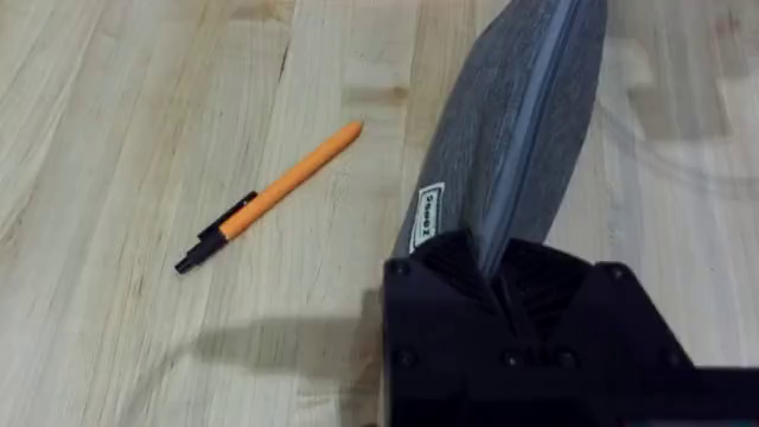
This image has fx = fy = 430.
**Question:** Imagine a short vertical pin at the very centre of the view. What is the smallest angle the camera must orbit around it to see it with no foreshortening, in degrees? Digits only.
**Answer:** 71

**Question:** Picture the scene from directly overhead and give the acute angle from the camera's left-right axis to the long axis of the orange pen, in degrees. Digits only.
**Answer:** 44

